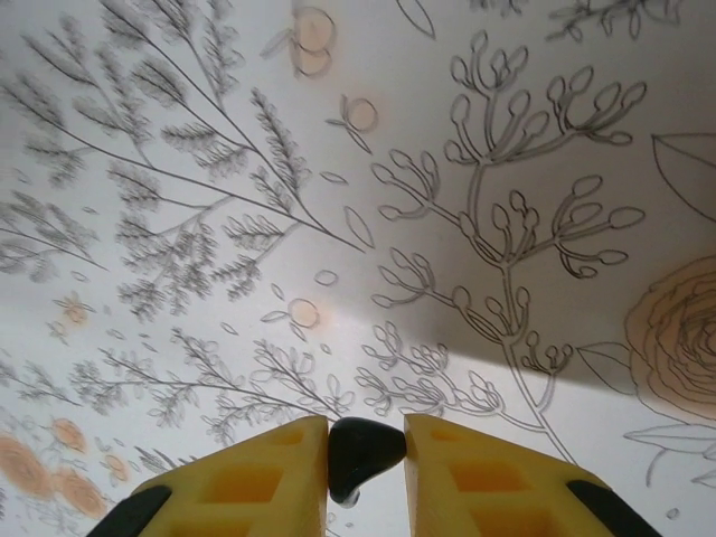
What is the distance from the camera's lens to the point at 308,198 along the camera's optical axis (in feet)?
0.36

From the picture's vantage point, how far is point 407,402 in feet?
0.39

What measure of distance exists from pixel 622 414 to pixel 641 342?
0.063 feet

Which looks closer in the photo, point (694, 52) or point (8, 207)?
point (694, 52)

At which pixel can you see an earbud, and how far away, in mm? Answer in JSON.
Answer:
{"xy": [359, 453], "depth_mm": 92}

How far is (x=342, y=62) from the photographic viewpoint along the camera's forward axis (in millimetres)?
94

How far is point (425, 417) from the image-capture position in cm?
8.8

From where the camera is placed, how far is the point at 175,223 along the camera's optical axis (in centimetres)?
12.6

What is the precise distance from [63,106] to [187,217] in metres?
0.05

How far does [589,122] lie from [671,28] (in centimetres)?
1.8

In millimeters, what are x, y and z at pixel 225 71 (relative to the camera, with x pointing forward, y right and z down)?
(104, -33, -47)

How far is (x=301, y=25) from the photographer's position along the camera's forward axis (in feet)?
0.31

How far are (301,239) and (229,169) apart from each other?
0.086 ft

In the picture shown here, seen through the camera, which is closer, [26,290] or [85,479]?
[26,290]

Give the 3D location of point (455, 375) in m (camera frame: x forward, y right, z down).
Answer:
(0.112, 0.024, 0.027)

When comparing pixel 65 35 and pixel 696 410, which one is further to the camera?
pixel 65 35

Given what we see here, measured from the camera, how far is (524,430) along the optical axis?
0.361ft

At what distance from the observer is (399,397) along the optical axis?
120 mm
